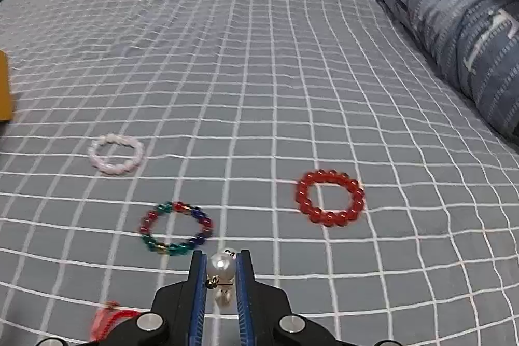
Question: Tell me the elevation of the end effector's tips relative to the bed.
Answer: Approx. 12.7 centimetres

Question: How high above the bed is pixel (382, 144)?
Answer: Approx. 0.0 centimetres

